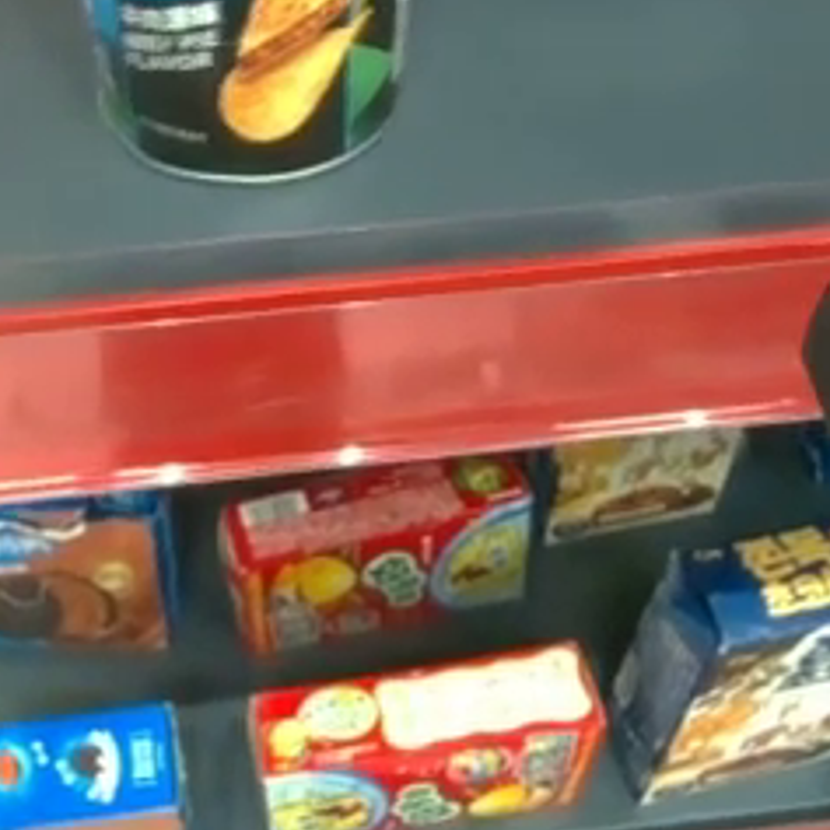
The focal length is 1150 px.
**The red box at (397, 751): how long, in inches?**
5.5

